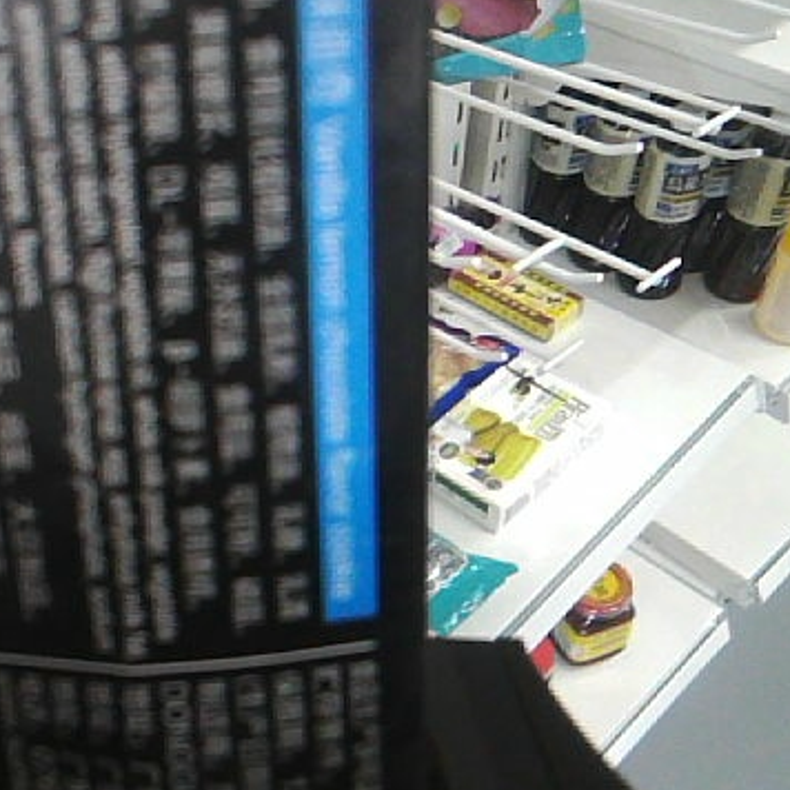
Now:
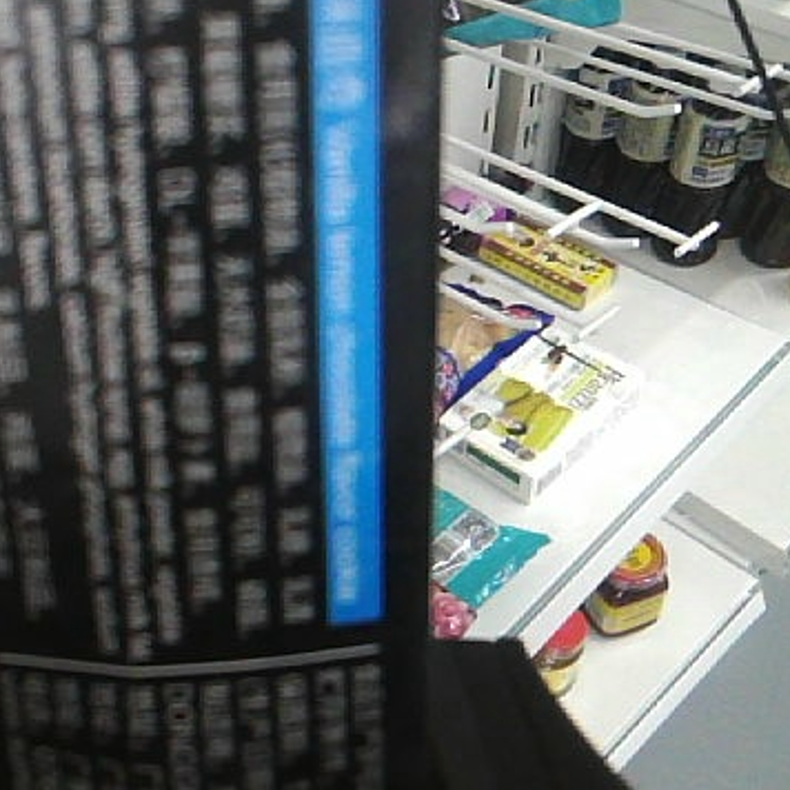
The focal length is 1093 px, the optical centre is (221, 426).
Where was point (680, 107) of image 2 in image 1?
[643, 145]
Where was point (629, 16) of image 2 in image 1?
[593, 56]
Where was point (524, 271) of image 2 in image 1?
[492, 303]
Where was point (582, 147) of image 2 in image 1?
[549, 182]
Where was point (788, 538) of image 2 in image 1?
[753, 567]
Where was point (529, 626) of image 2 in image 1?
hidden
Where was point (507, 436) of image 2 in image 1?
[475, 465]
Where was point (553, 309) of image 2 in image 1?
[521, 341]
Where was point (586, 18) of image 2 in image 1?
[552, 58]
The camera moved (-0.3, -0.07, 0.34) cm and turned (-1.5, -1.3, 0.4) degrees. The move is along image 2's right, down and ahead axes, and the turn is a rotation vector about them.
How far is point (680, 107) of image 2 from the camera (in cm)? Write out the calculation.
Match in image 1: (643, 145)
Lens distortion: small
With the camera's turn undone = (643, 145) rotated by (1.5, 1.3, -0.4) degrees = (673, 108)
Disparity in x = 673 - 680 = -7 px, too small to triangulate
Depth by eye ~ 102.6 cm
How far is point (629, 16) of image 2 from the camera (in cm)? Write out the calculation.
Match in image 1: (593, 56)
Lens distortion: small
With the camera's turn undone = (593, 56) rotated by (1.5, 1.3, -0.4) degrees = (622, 18)
Disparity in x = 622 - 629 = -7 px, too small to triangulate
Depth by eye ~ 98.8 cm
